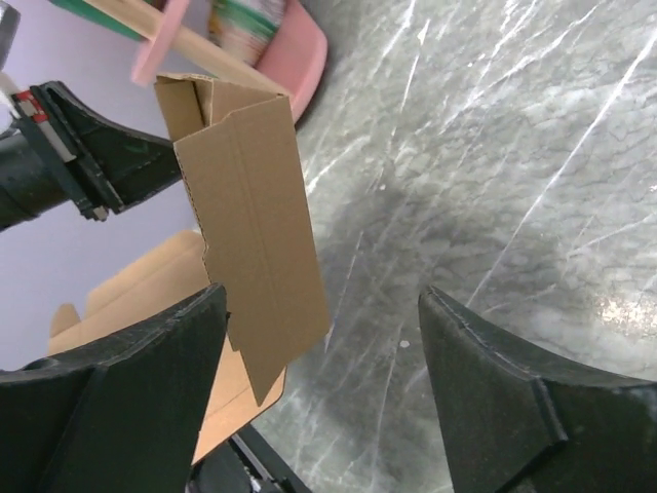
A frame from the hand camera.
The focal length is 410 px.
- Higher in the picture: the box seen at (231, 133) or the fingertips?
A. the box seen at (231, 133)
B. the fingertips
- A
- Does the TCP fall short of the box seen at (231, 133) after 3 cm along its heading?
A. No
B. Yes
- B
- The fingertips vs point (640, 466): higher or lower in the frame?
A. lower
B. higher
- B
